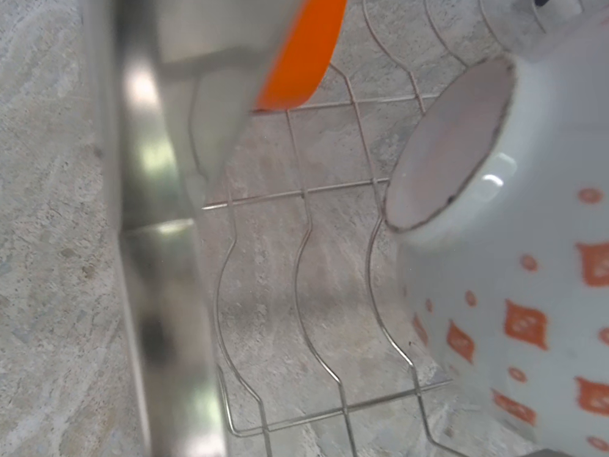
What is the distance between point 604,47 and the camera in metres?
0.111

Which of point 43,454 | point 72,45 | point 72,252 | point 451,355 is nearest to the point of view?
point 451,355

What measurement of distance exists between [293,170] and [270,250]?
0.156 ft

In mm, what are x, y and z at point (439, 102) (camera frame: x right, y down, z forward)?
(37, -34, 142)

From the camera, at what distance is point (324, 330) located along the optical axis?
227 millimetres

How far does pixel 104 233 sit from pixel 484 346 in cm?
16.4

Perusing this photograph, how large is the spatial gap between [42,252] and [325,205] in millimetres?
155

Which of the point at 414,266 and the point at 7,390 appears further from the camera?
the point at 7,390

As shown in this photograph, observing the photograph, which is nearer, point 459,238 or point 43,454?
point 459,238

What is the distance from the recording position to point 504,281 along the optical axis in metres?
0.109

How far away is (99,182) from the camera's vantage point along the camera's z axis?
197mm

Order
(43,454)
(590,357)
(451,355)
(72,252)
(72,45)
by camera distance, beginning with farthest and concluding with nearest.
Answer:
(72,45), (72,252), (43,454), (451,355), (590,357)

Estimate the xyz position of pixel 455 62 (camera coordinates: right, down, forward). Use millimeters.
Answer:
(92, -98, 320)

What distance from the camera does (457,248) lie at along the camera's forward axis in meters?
0.115

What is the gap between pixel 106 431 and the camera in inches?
6.55

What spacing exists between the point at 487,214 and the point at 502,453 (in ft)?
0.641

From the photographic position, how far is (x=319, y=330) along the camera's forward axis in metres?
0.226

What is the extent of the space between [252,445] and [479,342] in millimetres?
125

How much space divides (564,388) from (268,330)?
0.431ft

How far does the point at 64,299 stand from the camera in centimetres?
17.4

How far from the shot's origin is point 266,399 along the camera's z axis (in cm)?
20.3

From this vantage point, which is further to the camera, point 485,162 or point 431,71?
point 431,71

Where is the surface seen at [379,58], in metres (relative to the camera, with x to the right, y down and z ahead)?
(0.042, -0.098, 0.295)
